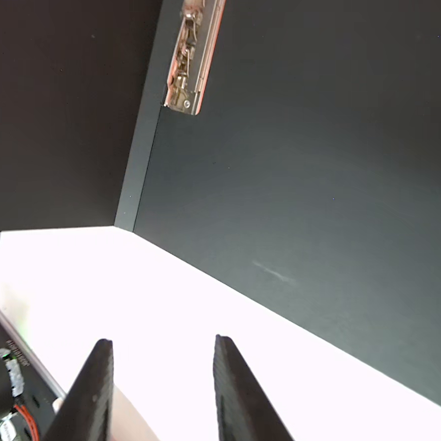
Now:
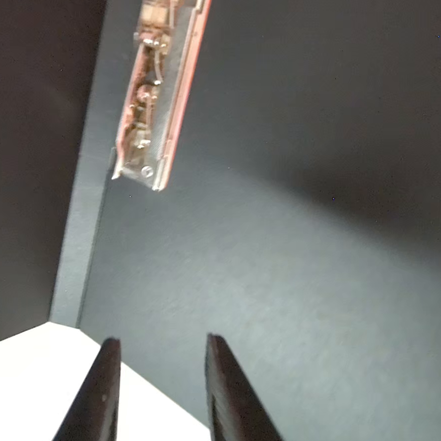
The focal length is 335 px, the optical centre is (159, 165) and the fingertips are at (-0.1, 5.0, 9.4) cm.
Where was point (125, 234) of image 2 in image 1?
[171, 151]
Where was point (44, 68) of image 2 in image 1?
[126, 30]
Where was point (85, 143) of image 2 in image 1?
[146, 85]
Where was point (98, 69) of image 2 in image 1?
[157, 36]
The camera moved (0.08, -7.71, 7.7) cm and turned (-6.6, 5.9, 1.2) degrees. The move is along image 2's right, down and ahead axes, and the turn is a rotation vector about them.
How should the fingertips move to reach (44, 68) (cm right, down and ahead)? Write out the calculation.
Same point in image 1: (126, 30)
Lens distortion: small, but non-square pixels can throw off triangulation
Depth by eye ≈ 15.2 cm
Right of the camera ≈ -5.2 cm
Down from the camera ≈ -4.1 cm
From the fingertips = (right, down, depth) − fingertips = (-5.2, -4.1, 15.2) − (-0.1, 5.0, 9.4) = (-5.1, -9.1, 5.8) cm
Would closing now pinch that exact spot? no
